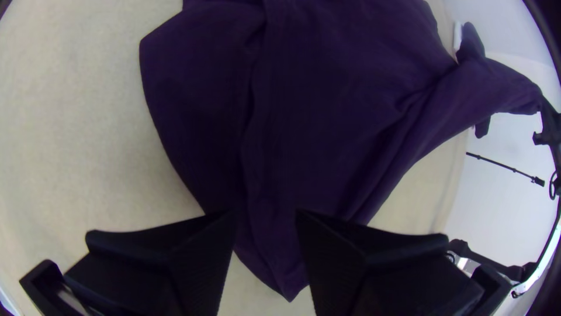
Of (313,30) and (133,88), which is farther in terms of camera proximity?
(313,30)

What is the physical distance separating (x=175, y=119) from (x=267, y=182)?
0.070 meters

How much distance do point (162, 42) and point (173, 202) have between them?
0.324 feet

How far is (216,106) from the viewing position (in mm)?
105

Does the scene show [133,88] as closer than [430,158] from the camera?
Yes

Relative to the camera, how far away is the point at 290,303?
0.203m

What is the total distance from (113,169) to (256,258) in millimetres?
128

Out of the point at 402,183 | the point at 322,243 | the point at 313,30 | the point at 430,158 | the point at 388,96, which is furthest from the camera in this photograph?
the point at 430,158

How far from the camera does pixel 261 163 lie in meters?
0.126

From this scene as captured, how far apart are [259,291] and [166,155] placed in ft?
0.517

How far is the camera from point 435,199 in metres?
0.339

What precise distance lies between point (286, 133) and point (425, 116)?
0.157 m

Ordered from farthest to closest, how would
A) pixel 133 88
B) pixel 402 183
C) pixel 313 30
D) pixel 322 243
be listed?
pixel 402 183 > pixel 313 30 > pixel 133 88 > pixel 322 243

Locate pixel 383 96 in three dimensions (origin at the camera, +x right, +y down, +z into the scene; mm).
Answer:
(99, -56, 144)

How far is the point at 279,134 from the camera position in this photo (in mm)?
126

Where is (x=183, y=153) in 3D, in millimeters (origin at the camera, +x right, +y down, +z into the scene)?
(-48, -5, 110)

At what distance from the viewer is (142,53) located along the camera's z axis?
0.283 feet

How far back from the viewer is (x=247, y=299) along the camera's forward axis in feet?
0.562

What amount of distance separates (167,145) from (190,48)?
2.25 inches

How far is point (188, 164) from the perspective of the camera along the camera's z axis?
0.369ft

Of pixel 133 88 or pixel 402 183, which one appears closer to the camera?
pixel 133 88

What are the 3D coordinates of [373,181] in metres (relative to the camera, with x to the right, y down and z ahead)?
(0.095, 0.017, 0.161)

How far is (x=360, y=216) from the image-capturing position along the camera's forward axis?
0.177 metres
